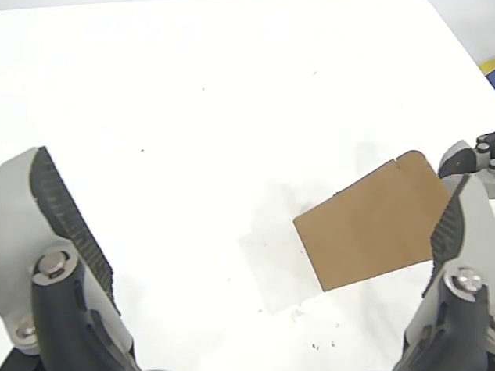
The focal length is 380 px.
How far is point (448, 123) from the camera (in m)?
0.62
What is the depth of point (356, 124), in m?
0.52
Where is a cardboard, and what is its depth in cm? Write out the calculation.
Pixel: (374, 229)
Endpoints: (354, 183), (399, 268)
Size in pixels = sqrt((399 - 354)**2 + (268 - 183)**2) = 96 px
Actual size ~ 8.0 cm
Depth = focal length * actual size / size in pixels = 380 * 8.0 / 96 = 31.7 cm
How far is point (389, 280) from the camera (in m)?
0.43
